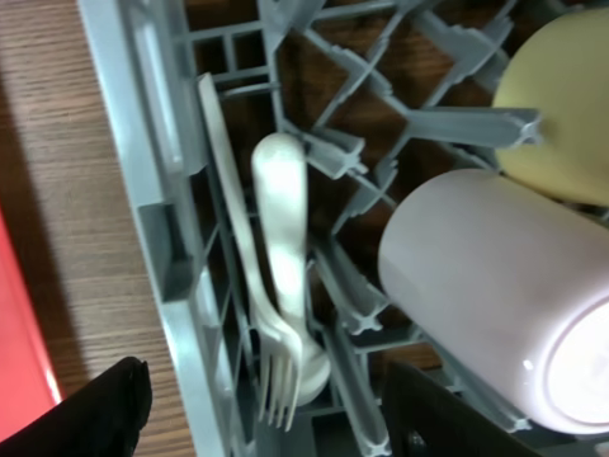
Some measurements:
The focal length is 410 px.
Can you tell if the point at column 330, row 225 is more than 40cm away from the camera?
No
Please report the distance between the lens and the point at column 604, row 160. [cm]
13.7cm
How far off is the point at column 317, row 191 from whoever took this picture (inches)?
8.3in
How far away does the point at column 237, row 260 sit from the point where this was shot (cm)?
20.3cm
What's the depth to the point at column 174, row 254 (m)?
0.126m
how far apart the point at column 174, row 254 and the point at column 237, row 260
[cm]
7.8cm
